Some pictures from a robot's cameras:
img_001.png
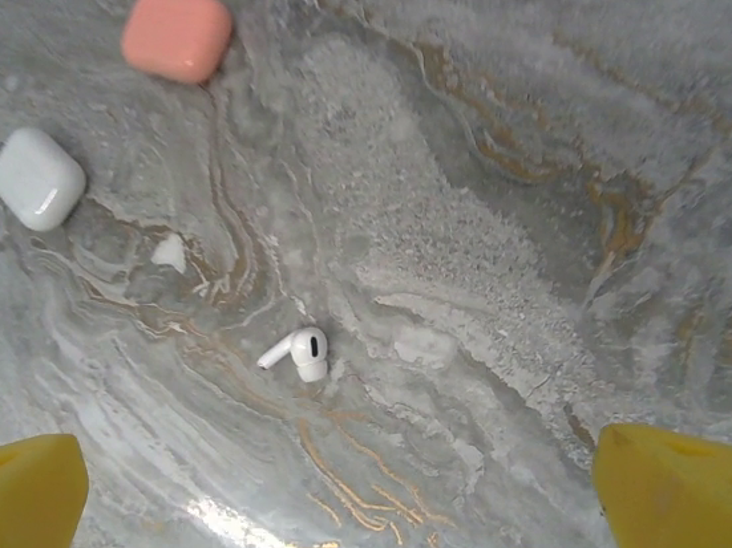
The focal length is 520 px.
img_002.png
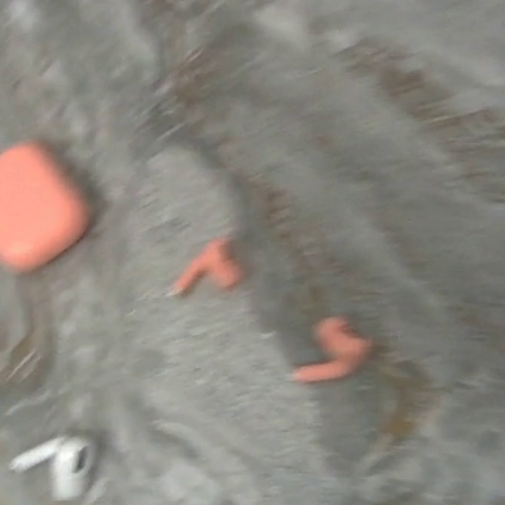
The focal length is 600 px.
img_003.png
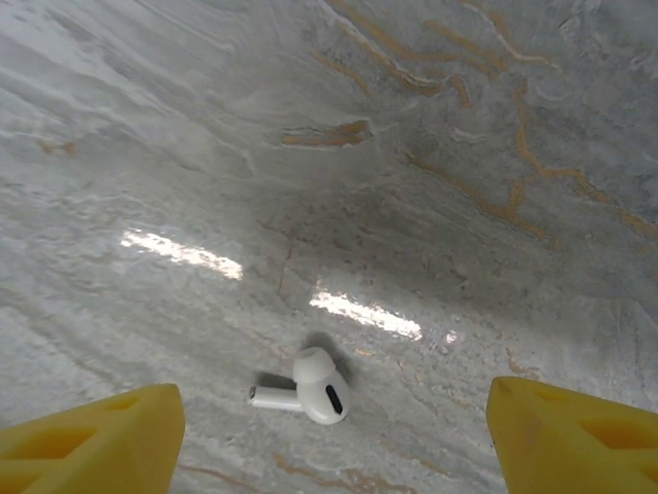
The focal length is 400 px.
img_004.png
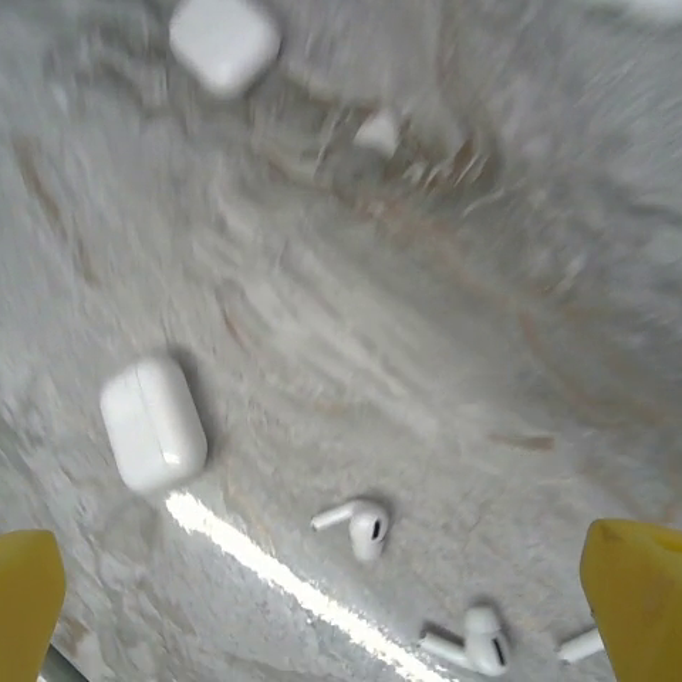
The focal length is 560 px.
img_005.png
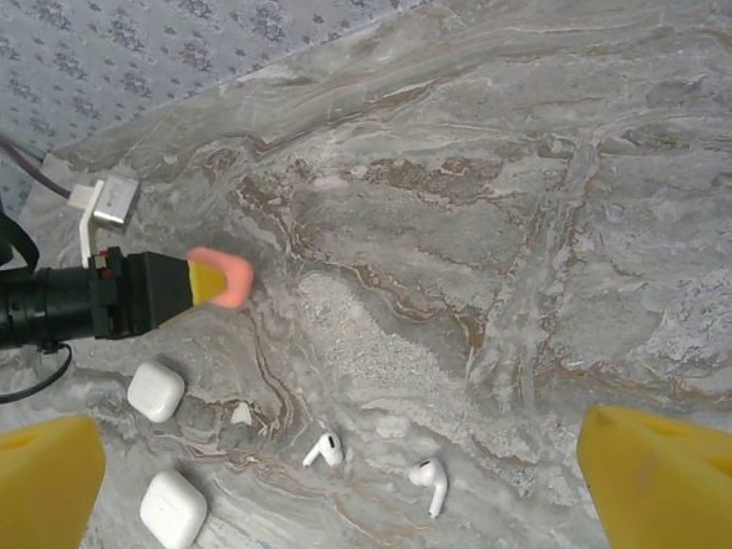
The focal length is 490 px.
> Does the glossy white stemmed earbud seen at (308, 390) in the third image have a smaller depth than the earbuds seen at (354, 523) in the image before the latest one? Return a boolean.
true
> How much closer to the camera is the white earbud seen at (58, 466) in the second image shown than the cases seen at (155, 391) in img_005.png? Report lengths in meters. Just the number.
0.205
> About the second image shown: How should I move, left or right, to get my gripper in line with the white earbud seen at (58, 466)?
left
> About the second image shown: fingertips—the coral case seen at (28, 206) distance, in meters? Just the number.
0.196
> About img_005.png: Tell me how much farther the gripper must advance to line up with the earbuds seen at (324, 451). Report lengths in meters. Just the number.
0.172
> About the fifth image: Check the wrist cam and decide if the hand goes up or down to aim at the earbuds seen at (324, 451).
down
